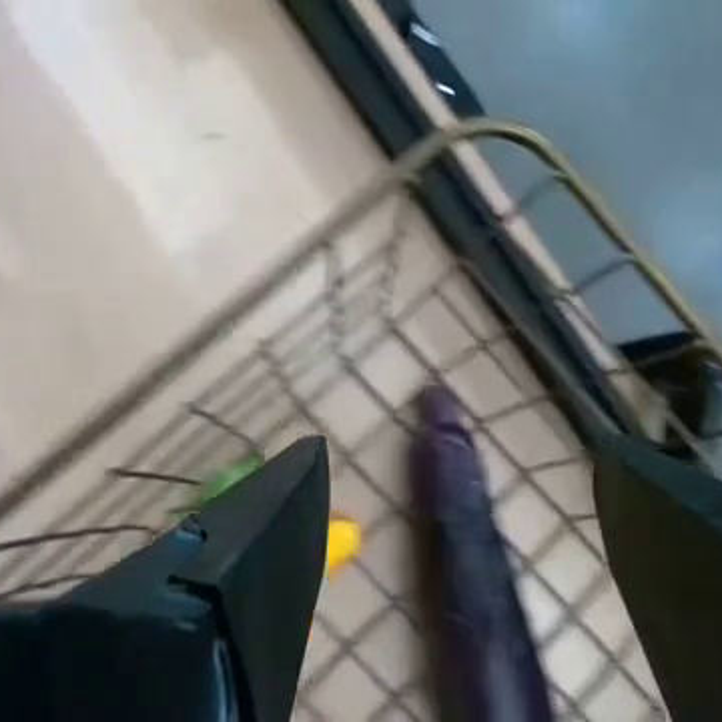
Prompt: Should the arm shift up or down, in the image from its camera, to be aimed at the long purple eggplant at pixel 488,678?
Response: In my own camera frame, to point at the long purple eggplant at pixel 488,678 I have to go down.

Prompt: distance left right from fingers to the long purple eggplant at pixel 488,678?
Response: The sideways correction needed to align the end effector with the long purple eggplant at pixel 488,678 is 0.025 metres to the right.

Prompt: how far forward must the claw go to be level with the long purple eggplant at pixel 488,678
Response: The long purple eggplant at pixel 488,678 lies ahead of the gripper tips, along the gripper axis, by 0.079 metres.

